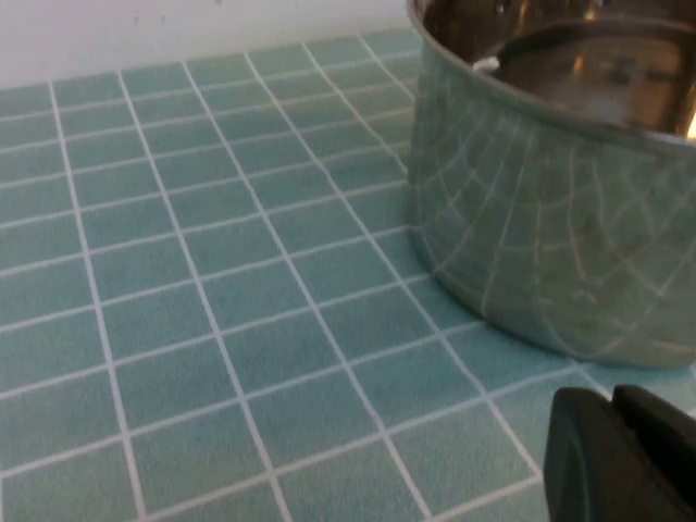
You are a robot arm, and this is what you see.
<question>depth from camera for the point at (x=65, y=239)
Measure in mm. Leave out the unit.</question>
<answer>376</answer>
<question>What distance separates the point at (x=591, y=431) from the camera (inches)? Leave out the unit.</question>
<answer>3.6</answer>
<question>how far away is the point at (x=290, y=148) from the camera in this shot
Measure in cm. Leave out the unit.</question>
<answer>45.8</answer>
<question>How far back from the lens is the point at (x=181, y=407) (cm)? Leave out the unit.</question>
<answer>29.2</answer>
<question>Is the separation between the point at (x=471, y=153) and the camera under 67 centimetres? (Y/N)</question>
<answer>Y.</answer>
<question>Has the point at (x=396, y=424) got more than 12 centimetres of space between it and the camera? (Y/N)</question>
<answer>Y.</answer>
